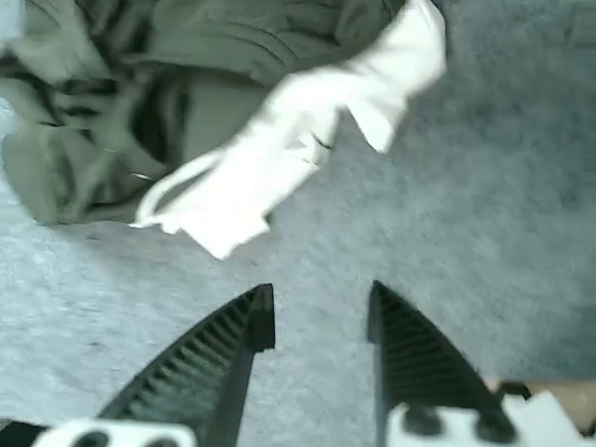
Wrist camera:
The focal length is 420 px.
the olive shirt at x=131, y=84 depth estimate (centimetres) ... 22.6
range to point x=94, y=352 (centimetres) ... 31.9
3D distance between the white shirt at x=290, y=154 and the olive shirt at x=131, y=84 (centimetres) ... 9.2
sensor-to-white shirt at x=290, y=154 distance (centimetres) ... 23.8
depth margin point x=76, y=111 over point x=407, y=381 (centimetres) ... 18.3
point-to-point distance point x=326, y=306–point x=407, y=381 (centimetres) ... 17.8
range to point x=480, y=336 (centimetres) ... 24.2
